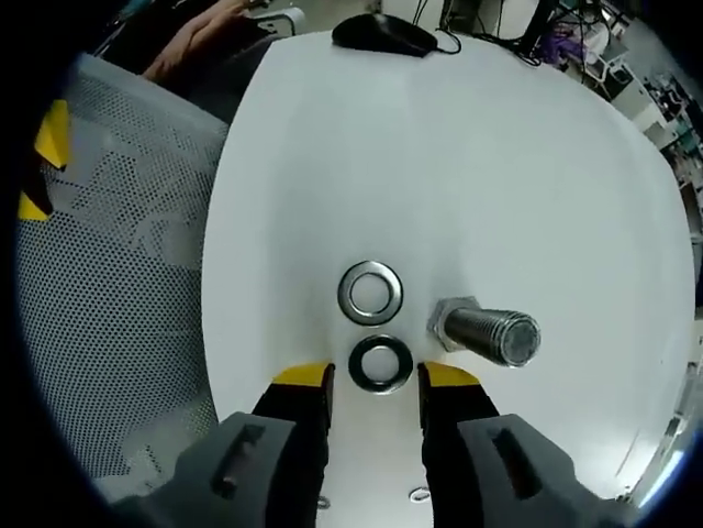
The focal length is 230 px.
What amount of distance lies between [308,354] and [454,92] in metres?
0.235

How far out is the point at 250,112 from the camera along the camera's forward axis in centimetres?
15.6

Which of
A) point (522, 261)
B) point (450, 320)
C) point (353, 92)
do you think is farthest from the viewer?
point (353, 92)

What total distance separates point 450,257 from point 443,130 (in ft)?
0.320

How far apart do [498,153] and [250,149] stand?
191 millimetres

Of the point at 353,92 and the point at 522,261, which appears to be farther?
the point at 353,92

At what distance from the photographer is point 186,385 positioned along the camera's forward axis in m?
0.129

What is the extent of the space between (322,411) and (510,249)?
0.141 metres

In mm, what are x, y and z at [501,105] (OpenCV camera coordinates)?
(127, -149, 152)

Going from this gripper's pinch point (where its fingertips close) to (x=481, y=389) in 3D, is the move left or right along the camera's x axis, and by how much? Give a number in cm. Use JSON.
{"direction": "right", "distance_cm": 3.4}

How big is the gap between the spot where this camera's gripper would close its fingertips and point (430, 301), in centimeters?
4.2

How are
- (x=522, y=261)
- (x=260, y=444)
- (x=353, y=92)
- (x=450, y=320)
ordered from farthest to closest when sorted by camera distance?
(x=353, y=92) > (x=522, y=261) > (x=450, y=320) > (x=260, y=444)

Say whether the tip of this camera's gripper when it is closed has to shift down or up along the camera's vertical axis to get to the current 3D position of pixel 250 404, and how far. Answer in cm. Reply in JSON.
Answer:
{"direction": "down", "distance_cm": 3.8}

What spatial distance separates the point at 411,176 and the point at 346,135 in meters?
0.055

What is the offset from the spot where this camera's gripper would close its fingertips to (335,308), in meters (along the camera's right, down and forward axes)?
(-0.029, -0.030, 0.001)

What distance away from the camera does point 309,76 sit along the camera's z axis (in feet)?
0.529

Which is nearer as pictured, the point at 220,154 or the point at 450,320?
the point at 450,320

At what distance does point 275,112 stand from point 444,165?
0.143 meters

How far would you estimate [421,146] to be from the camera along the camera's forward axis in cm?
14.4

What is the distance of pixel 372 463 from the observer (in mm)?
113

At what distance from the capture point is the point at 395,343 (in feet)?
0.404

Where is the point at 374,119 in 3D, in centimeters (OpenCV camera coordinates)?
(0.6, -10.8, 14.9)

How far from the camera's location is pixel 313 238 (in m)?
0.136

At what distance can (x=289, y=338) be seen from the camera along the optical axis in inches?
5.00

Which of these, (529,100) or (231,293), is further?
(529,100)

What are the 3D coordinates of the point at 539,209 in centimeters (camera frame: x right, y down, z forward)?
(13.0, -4.1, 13.6)

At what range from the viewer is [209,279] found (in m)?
0.133
